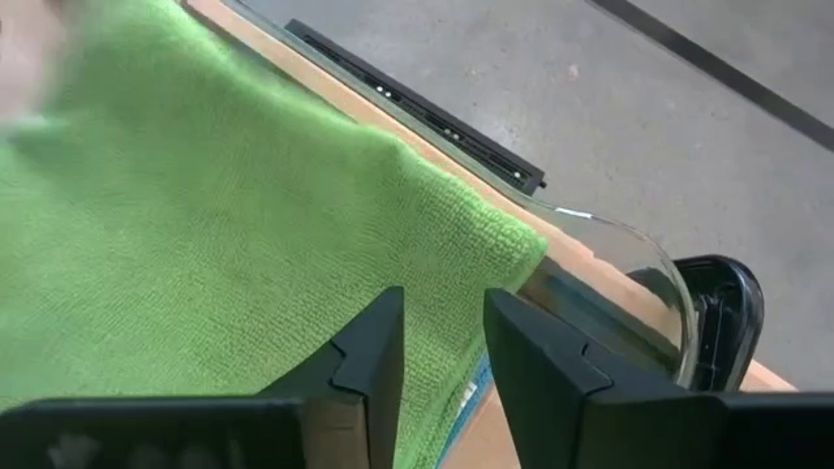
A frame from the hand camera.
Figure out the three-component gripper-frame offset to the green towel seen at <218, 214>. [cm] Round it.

left 9 centimeters, up 0 centimeters, forward 7 centimeters

